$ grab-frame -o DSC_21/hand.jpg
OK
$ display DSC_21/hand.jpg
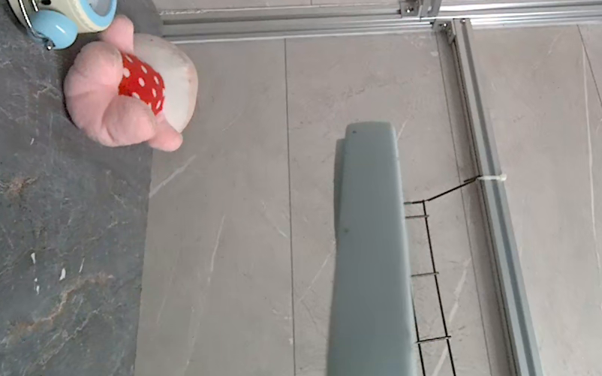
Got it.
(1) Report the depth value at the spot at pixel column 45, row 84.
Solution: Roughly 458 millimeters.
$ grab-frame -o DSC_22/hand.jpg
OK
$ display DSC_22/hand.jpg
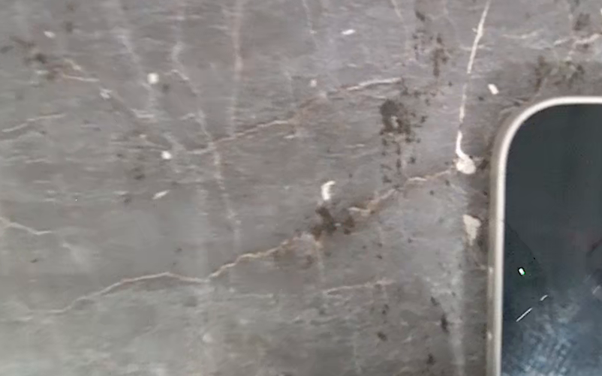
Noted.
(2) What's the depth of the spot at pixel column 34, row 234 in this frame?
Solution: The spot at pixel column 34, row 234 sits about 113 millimeters away.
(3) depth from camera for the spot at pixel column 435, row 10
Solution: Estimated at 96 millimeters.
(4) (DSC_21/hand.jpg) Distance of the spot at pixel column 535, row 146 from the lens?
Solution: About 733 millimeters.
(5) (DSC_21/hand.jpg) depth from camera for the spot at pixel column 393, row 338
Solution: It's about 70 millimeters away.
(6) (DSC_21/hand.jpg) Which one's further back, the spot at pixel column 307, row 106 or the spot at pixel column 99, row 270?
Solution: The more distant is the spot at pixel column 307, row 106.
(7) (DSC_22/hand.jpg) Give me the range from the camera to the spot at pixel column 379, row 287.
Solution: I'd estimate 104 millimeters.
